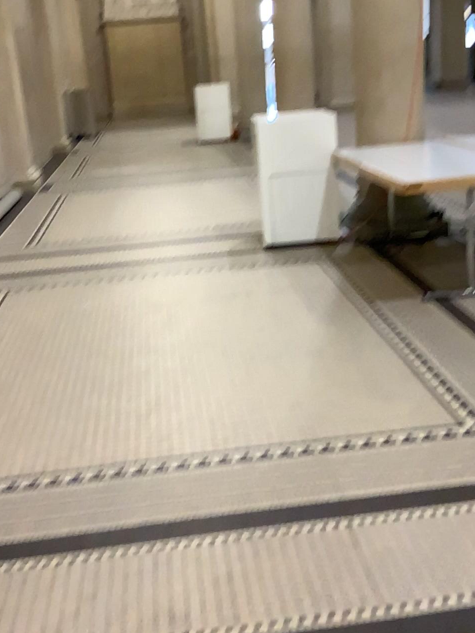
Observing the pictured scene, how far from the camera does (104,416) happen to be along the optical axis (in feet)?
12.0

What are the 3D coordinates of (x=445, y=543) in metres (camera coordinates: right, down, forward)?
(0.65, 0.71, 2.58)

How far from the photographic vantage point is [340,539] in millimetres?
2627

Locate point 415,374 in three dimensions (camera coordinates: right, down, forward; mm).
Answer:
(852, 278, 3869)

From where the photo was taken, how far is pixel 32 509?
115 inches

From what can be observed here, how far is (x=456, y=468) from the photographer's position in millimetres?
2985

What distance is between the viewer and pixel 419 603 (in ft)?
7.56

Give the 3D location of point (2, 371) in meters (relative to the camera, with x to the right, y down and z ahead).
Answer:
(-1.25, 0.29, 4.28)

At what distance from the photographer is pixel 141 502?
2.93 meters

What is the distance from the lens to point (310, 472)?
3044mm

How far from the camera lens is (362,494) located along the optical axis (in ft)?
9.39

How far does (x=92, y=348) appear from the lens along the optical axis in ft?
14.8

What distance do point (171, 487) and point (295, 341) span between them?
1.60m

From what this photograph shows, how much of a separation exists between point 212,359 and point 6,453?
1246 millimetres
